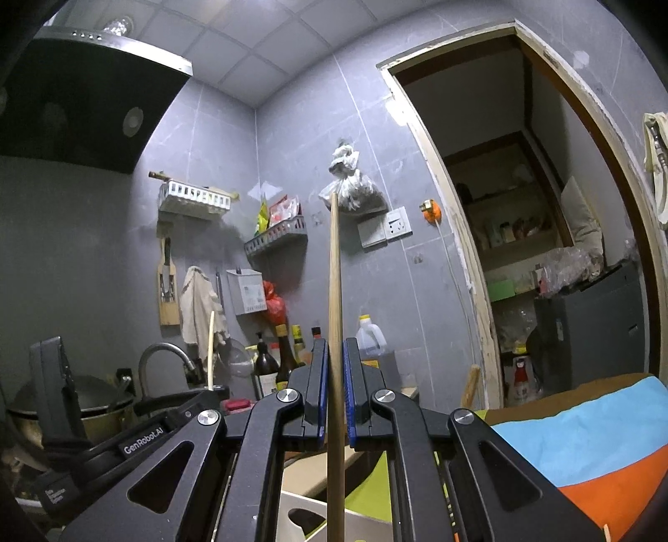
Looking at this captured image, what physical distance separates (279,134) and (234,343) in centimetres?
98.7

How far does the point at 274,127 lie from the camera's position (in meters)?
1.15

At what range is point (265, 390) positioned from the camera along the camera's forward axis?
0.74 meters

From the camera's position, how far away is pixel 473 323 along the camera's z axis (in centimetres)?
62.6

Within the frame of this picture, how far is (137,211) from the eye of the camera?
64.1 cm

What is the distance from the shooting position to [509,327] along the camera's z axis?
4.945ft

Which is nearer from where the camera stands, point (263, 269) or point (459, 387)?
point (459, 387)

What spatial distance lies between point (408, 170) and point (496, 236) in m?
1.34

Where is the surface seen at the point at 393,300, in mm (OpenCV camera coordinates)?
(186, 68, 761)

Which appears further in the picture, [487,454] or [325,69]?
[325,69]

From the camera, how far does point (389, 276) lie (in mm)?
771

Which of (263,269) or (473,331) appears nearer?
(473,331)

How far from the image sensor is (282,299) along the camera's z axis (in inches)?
38.58

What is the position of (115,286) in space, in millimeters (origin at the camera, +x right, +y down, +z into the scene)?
(-619, 22, 542)

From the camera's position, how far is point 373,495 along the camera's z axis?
233 millimetres

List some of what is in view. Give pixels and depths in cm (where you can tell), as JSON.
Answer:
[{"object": "brown stick", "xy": [334, 292], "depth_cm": 15.7}, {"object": "white holder", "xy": [317, 517]}]

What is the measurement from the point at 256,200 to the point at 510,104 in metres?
1.83

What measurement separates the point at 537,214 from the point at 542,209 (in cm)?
6.9
